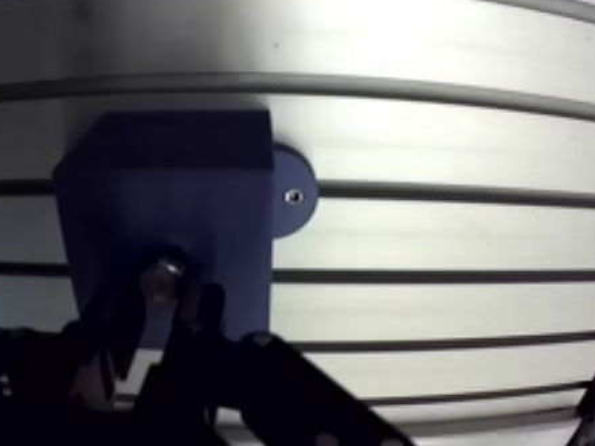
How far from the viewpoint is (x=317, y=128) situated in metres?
0.227

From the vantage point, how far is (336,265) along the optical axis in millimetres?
263

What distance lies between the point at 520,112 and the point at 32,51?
22.8cm

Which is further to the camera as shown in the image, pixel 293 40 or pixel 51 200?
pixel 51 200

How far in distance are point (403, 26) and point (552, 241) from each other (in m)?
0.148

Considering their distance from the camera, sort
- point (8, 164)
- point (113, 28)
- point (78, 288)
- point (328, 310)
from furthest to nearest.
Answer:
point (328, 310), point (8, 164), point (113, 28), point (78, 288)

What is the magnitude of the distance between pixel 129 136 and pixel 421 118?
0.418ft

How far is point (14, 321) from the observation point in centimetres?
27.1

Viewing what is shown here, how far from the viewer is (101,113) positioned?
217 mm

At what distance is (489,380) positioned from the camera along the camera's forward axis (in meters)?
0.317

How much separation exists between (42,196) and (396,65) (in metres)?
0.180

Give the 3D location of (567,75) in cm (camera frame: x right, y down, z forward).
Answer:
(13.2, -7.2, 21.9)

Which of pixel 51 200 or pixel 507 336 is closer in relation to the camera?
pixel 51 200

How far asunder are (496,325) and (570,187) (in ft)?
0.313

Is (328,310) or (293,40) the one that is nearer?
(293,40)

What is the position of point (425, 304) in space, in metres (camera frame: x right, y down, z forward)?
(0.072, 0.045, 0.281)

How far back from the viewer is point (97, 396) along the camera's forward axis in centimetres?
12.2

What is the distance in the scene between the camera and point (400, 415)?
12.99 inches

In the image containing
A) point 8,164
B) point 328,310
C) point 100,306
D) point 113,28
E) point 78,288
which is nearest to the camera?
point 100,306

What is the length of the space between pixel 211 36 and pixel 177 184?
79 mm

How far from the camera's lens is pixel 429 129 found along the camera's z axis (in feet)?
0.755

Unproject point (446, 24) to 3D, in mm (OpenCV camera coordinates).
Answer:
(66, -86, 206)

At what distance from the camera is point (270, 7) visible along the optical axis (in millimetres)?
200
